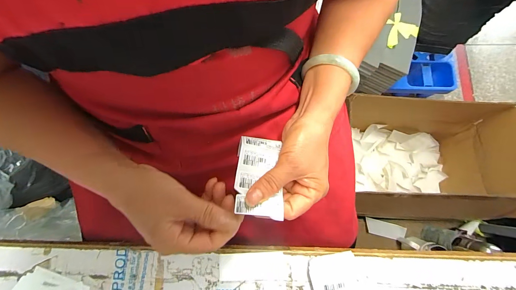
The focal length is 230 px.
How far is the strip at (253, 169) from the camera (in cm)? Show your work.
Opposite edges: (259, 138), (258, 217)
Actual span ≈ 8.6 cm
Span in pixels = √((259 - 258)² + (217 - 138)²) = 79 px
Depth = focal length × actual span / span in pixels = 230 × 8.6 / 79 = 25.0 cm
